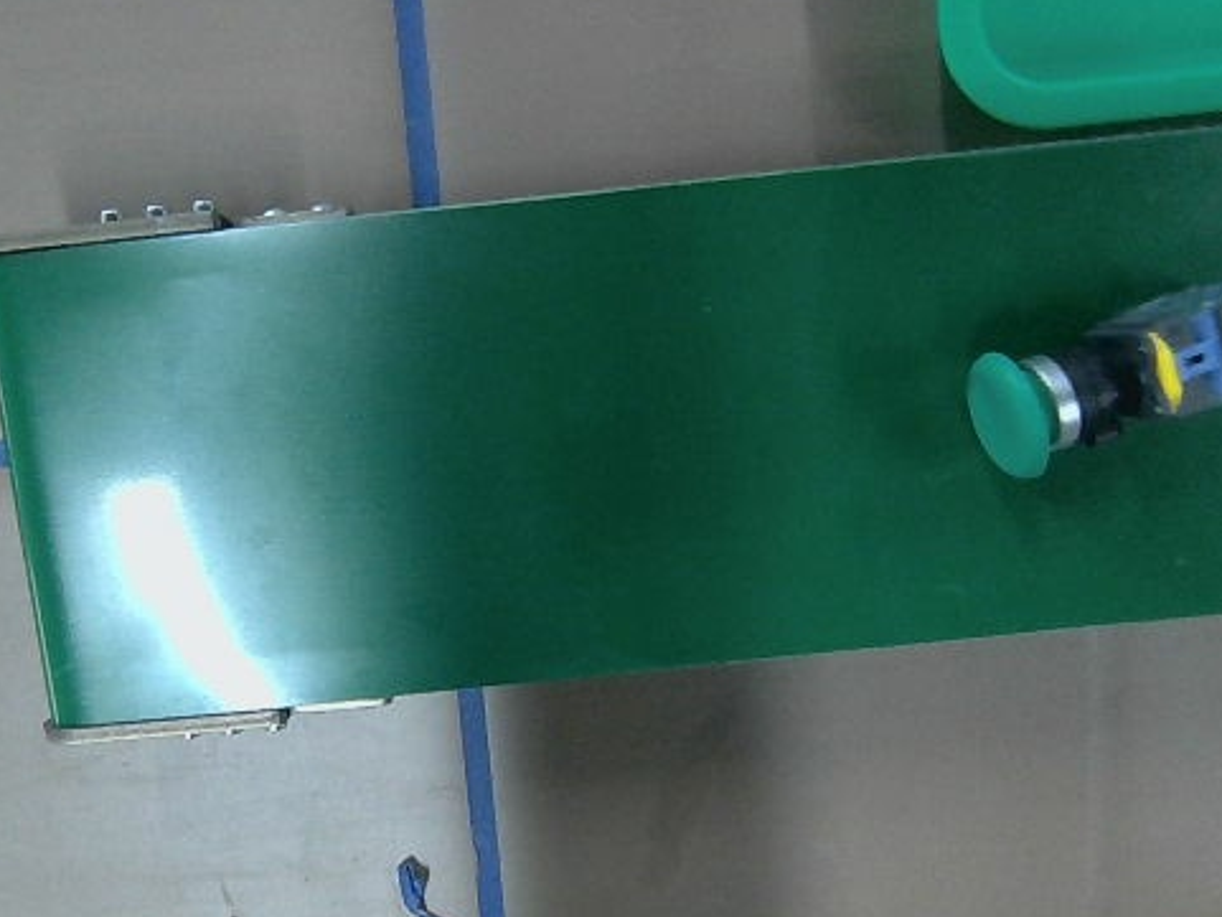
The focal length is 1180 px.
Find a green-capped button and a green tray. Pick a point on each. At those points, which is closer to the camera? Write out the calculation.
Green-capped button: pixel (1012, 410), depth ≈ 34.0 cm
Green tray: pixel (1045, 44), depth ≈ 41.1 cm
Depths: 34.0 < 41.1
Closer: green-capped button
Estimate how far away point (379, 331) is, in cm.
36.0
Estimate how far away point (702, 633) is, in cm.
37.4
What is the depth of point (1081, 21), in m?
0.410
